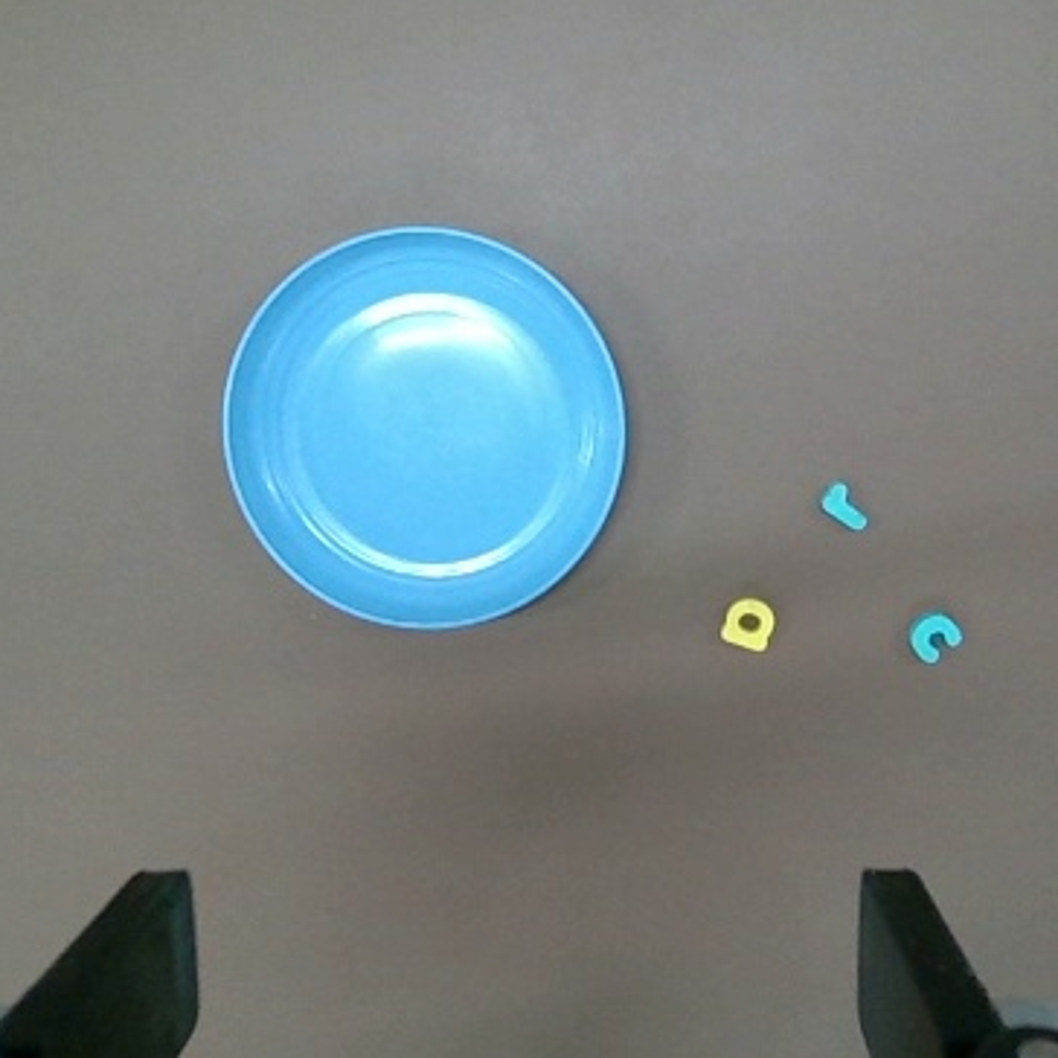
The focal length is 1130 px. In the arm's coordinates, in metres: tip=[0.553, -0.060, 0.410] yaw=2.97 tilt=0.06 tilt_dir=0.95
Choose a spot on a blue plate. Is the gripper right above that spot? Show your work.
Blue plate: pixel (422, 396)
Going straight down, the gripper lands at: (603, 479)
Gap right in the picture: about -0.091 m
Gap up in the picture: about 0.041 m
Picture right, in the arm's axes = (cos(yaw), sin(yaw)) = (cos(2.97), sin(2.97)) = (-0.985, 0.171)
Picture up, in the arm's axes = (-sin(yaw), cos(yaw)) = (-0.171, -0.985)
Move = gap right * picture right + gap up * picture up = -0.091 * (-0.985, 0.171) + 0.041 * (-0.171, -0.985) = (0.083, -0.056) m
New position = tip + move = (0.553, -0.060) + (0.083, -0.056) = (0.636, -0.116) m
Length of the move = sqrt(0.083^2 + (-0.056)^2) = 0.100 m
Lined up (within 0.02 m)? 0.100 >= 0.02, so no
